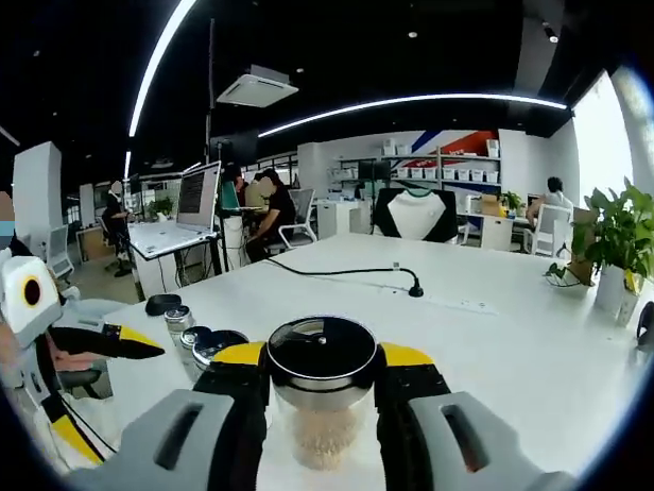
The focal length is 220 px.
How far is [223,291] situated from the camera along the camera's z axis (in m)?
0.53

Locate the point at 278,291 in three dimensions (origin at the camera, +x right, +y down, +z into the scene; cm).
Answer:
(-12.0, 11.5, 54.0)

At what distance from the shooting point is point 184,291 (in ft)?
1.69

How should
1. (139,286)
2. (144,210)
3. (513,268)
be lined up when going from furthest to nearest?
(144,210), (139,286), (513,268)

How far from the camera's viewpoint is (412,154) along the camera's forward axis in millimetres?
4569

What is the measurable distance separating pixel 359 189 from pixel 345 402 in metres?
5.21

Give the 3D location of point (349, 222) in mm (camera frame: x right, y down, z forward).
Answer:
(387, -387, 3772)

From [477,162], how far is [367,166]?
2.48 meters

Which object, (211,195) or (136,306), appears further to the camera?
(211,195)

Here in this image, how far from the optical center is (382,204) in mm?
1210

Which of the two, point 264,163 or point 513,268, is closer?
point 513,268

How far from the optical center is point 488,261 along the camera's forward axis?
0.67 metres

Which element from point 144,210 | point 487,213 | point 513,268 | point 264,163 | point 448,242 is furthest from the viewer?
point 264,163

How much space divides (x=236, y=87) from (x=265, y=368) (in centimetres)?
331.1

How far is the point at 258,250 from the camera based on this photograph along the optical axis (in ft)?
7.22

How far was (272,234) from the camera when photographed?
215.7 centimetres

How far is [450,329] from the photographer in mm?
345

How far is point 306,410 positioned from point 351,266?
631 mm

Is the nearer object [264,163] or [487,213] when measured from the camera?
[487,213]

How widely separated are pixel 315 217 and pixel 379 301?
11.335 feet

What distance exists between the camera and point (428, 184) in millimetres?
4432

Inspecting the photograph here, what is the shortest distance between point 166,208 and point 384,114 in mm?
4769

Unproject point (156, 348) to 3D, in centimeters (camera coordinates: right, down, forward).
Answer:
(-15.6, 9.5, 14.5)
